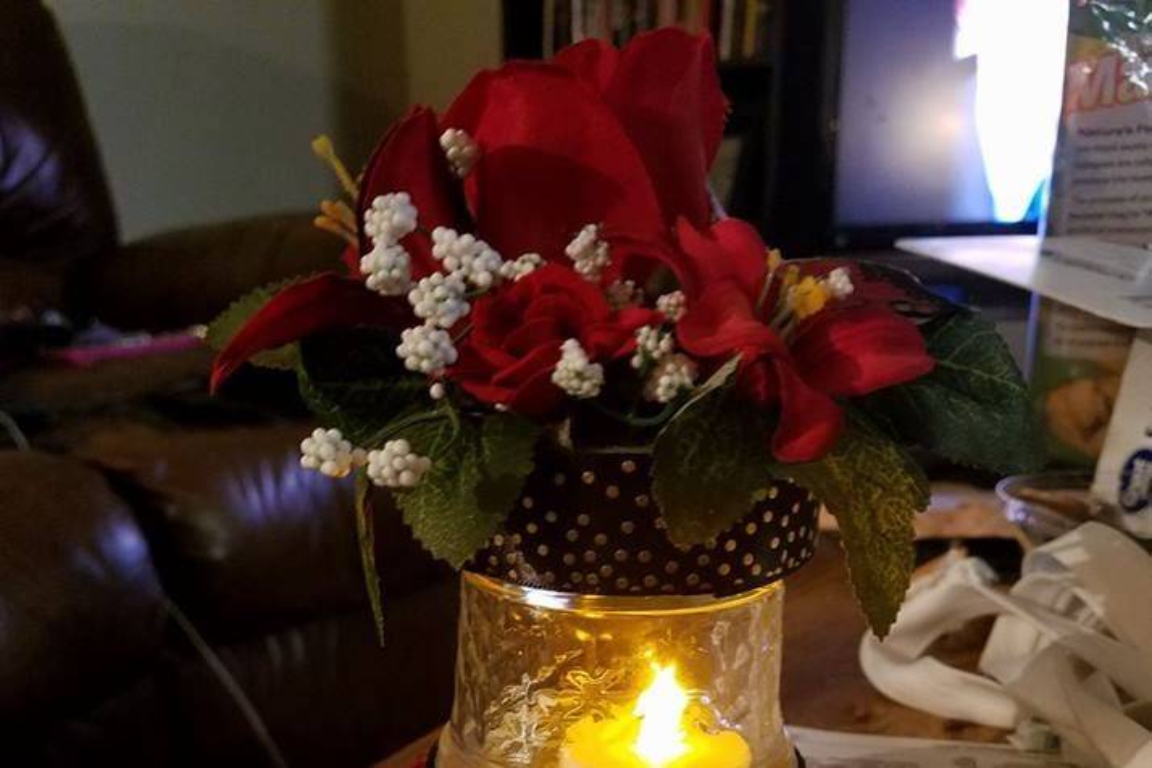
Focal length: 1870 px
Along the camera's viewing axis, the flower arrangement is 20 inches out.
The estimated distance from the flower arrangement at (x=617, y=326) to the green leaf at (x=870, y=513) is 3 inches.
The red silk flower at (x=567, y=149) appears at a camera distance of 21 inches.
The point at (x=326, y=321) lies at a distance from the brown ribbon with white dots at (x=633, y=538) of about 4 inches.
